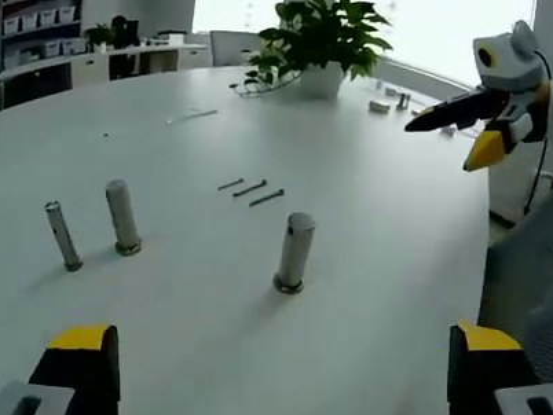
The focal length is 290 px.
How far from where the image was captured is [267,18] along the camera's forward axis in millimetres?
2793

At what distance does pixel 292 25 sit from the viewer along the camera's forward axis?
0.823 m

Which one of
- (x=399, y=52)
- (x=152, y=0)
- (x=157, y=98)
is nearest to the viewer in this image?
(x=157, y=98)

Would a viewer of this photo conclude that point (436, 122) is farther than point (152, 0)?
No

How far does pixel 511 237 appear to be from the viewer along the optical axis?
280mm

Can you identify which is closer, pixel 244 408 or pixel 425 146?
pixel 244 408

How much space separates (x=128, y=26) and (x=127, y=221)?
3.872m

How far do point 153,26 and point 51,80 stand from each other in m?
2.280

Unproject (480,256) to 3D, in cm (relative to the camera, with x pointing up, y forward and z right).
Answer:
(-6.1, 29.3, 25.2)

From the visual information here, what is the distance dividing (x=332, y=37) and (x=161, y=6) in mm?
4809

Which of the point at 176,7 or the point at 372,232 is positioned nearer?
the point at 372,232

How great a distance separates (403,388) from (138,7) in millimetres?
6071

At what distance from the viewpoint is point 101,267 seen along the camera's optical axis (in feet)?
0.701

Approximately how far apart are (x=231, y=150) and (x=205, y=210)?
0.164m

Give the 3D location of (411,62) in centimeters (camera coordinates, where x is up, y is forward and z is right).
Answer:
(121.4, 203.4, 113.4)

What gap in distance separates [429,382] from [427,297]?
89 mm

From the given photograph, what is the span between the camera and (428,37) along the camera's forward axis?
1.850 metres

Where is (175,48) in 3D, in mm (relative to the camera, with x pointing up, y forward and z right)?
(1761, 2754, -1129)

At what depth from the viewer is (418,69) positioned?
200.0cm

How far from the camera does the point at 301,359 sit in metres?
0.177

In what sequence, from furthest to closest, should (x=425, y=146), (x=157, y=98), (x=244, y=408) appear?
(x=157, y=98), (x=425, y=146), (x=244, y=408)

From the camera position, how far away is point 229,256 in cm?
25.2

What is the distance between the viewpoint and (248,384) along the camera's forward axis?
0.516 feet
